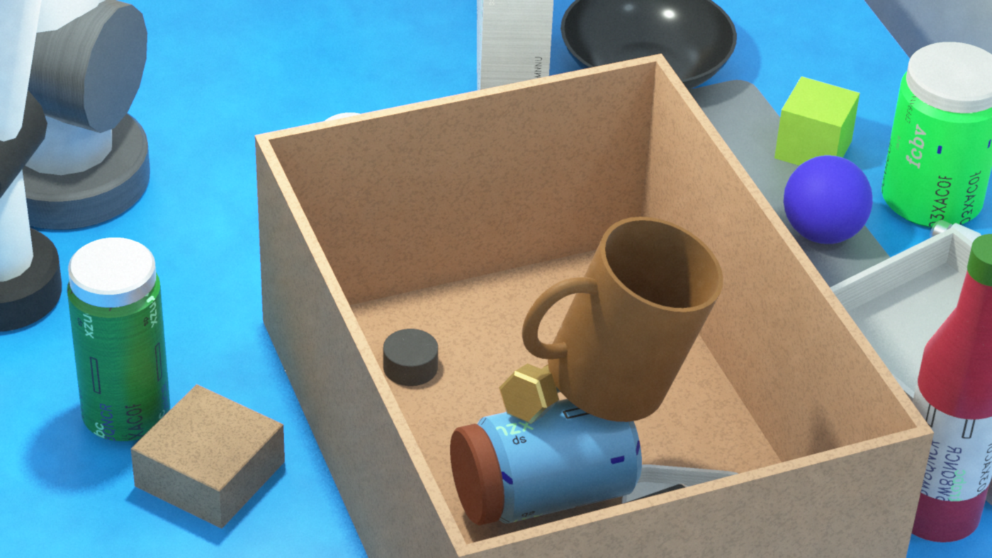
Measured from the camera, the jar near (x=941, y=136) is 5.7 ft away.
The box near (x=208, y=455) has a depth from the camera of 5.0 ft.
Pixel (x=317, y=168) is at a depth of 5.3 ft.
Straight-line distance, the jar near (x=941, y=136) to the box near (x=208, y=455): 2.0 ft.
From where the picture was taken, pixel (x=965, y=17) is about 7.0 ft away.
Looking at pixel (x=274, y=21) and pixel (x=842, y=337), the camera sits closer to pixel (x=842, y=337).
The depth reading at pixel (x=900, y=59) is 6.4 ft.
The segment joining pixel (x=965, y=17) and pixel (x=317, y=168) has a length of 2.5 ft.
